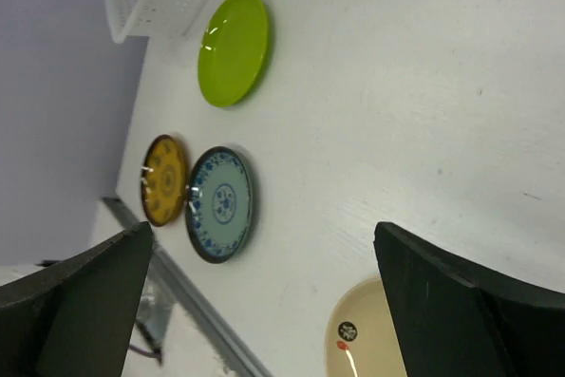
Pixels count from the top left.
[request] Based on the photo, which is farther from the gripper's fingertips: the cream plate @ column 363, row 359 or the lime plate @ column 233, row 55?
[reply] The lime plate
[request] The blue-patterned plate @ column 219, row 195 is the target. Which way does the cream plate @ column 363, row 359 have to move in the image to reach it, right or left?
[reply] Left
[request] To drag the lime plate @ column 233, row 55 across to the blue-patterned plate @ column 219, row 195, does it go up or down in the image?
[reply] Down
[request] How does the cream plate @ column 363, row 359 compare with the blue-patterned plate @ column 219, row 195 in distance from the camera? Answer closer or farther.
[reply] Closer
